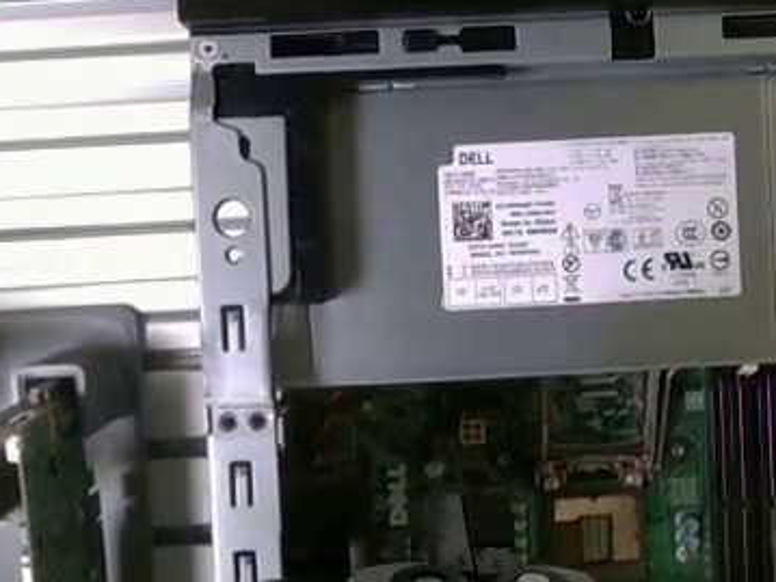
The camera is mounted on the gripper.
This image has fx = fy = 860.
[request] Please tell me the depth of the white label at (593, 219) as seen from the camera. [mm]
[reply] About 222 millimetres.
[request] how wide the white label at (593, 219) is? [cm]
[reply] About 4.2 centimetres.
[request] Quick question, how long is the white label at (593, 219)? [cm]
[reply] About 7.7 centimetres.
